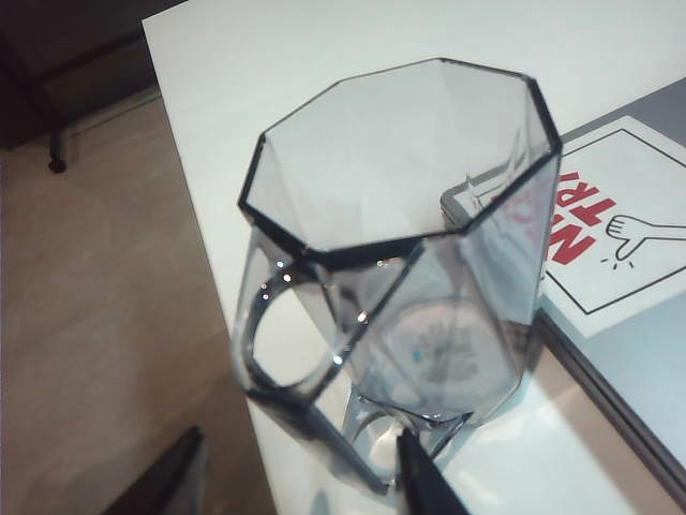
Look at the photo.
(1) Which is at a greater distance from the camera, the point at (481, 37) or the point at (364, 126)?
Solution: the point at (481, 37)
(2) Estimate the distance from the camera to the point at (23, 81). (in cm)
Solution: around 216.2 cm
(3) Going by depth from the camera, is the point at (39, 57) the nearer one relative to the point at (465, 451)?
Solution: no
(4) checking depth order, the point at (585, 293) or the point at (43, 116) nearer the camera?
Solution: the point at (585, 293)
